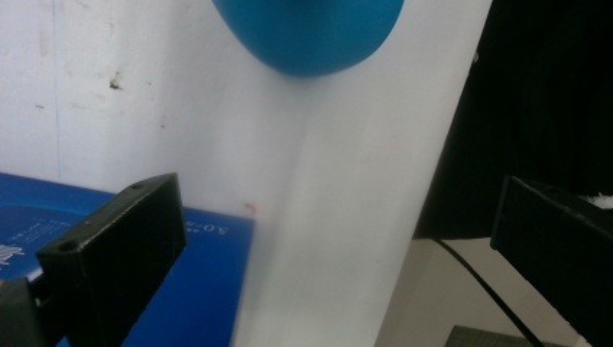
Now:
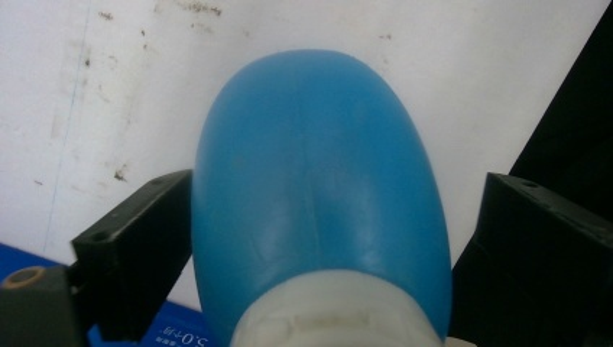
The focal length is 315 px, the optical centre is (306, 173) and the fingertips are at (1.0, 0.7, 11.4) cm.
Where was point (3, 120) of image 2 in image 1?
out of view
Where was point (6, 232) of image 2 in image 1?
[20, 162]
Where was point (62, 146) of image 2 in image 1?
[54, 63]
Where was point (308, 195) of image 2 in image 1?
out of view
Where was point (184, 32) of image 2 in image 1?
out of view
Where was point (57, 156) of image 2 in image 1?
[51, 75]
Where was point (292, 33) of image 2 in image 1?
out of view
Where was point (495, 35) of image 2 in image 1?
out of view
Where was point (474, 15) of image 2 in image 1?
out of view
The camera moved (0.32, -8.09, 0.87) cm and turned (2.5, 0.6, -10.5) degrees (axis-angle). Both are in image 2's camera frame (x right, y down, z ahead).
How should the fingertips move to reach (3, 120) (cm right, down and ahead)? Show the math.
Match in image 1: out of view, so can't triangulate
Depth by eye ≈ 20.9 cm
Right of the camera ≈ -20.3 cm
Down from the camera ≈ -3.6 cm
Offset = (right, down, depth) - fingertips = (-20.3, -3.6, 20.9) - (1.0, 0.7, 11.4) = (-21.3, -4.3, 9.5) cm
Between the fingers? no
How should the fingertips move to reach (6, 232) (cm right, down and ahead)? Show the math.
Match in image 1: (20, 162)
Lens distortion: small
Corrected for the turn = (20, 162) rotated by (-2.5, -0.6, 10.5) degrees = (21, 123)
Shift in y = 123 - 232 = -109 px
Pixels from centre = 123 - 173 = -50 px
Depth = (focal length * move down - pixels from centre * move ahead) / shift = (315 * (-8.09) - (-50) * 0.87) / (-109) = (-2548.35 - (-43.5)) / (-109) = -2504.85 / (-109) = 23.0 cm
Right of the camera ≈ -22.1 cm
Down from the camera ≈ 4.3 cm
Offset = (right, down, depth) - fingertips = (-22.1, 4.3, 23.0) - (1.0, 0.7, 11.4) = (-23.1, 3.6, 11.6) cm
Between the fingers? no
